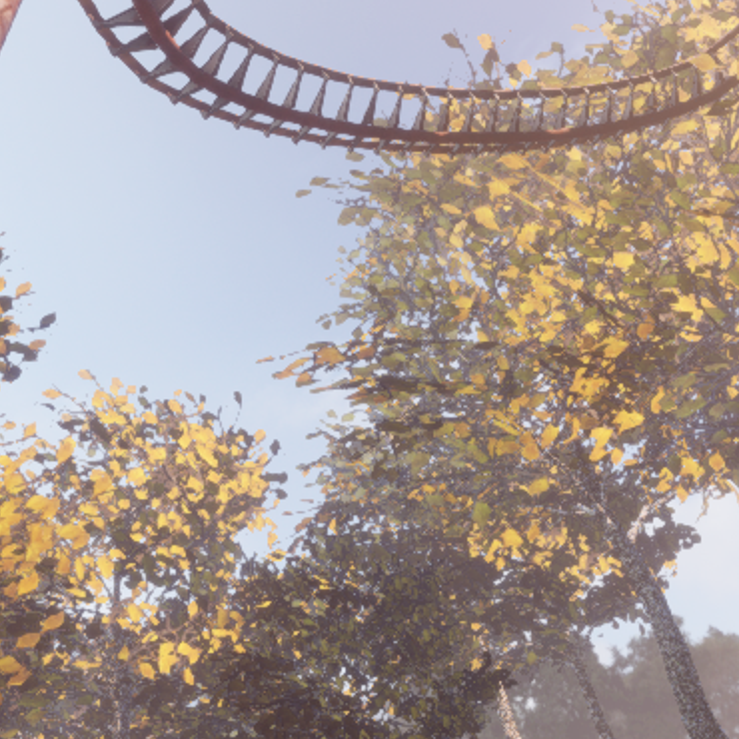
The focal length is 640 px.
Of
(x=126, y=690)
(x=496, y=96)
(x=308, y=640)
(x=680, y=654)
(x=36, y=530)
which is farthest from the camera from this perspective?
(x=126, y=690)

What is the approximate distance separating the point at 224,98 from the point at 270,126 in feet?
7.63

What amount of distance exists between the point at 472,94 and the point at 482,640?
144ft

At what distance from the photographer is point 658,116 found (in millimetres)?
22041

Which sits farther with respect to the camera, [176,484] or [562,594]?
[176,484]

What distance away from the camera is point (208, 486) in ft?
146

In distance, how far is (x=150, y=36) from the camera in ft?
43.2

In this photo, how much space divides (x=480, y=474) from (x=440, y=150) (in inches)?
635

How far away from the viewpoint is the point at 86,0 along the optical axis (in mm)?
12643

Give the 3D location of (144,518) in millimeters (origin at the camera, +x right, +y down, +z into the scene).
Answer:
(-13851, 9095, 39818)

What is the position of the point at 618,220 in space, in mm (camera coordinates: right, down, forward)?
(9500, -5725, 24206)

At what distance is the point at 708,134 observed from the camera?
2910cm

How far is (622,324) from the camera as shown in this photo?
2797cm

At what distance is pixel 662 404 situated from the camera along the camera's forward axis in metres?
26.3

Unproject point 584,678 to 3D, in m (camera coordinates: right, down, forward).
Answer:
(14.25, 20.33, 43.33)

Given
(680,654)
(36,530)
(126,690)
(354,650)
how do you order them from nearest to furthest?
(36,530) → (680,654) → (354,650) → (126,690)

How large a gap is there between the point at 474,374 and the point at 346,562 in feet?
45.5

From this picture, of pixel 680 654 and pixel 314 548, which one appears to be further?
pixel 314 548

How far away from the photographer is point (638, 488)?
42.4 meters

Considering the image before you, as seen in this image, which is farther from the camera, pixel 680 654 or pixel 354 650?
pixel 354 650

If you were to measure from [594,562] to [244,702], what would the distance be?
22.6 m

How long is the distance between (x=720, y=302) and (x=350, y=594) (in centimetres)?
2026

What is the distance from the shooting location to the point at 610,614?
42.7 m
